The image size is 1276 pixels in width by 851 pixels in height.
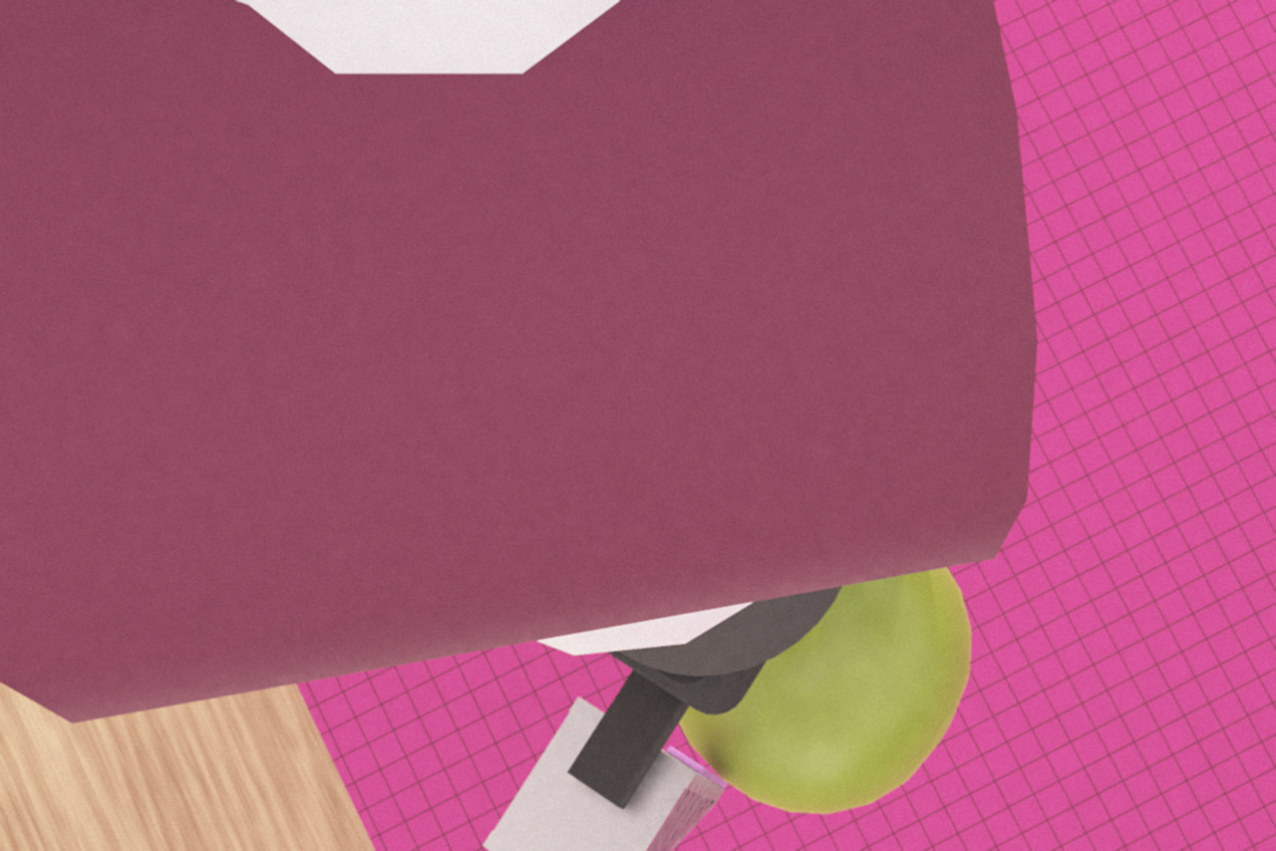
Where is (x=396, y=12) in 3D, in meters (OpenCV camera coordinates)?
(-0.021, -0.036, 0.156)

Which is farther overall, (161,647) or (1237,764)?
(1237,764)

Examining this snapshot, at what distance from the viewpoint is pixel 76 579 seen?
0.169 metres

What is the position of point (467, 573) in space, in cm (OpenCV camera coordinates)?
(-1.7, 1.5, 17.6)

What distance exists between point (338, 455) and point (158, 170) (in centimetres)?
3.0

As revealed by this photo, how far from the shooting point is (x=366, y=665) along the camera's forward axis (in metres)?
0.196

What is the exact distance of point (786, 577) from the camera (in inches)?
7.58

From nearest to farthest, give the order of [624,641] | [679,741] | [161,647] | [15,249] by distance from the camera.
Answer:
[15,249]
[161,647]
[624,641]
[679,741]

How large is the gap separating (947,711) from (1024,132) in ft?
1.151

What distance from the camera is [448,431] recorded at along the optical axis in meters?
0.164

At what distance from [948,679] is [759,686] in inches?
1.80

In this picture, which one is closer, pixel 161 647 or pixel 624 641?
pixel 161 647

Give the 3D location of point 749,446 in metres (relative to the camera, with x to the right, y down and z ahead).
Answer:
(0.011, 0.002, 0.170)

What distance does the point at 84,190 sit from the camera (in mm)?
158

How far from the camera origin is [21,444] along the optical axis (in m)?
0.161

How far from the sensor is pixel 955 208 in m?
0.161

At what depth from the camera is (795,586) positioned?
0.197 metres

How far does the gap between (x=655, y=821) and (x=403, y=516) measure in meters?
0.198

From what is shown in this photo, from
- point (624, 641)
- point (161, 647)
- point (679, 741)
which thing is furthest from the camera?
point (679, 741)

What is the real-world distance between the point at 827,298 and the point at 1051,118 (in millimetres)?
575

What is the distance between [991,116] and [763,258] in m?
0.024

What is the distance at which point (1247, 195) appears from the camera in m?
0.705

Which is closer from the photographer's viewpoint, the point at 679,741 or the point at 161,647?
the point at 161,647
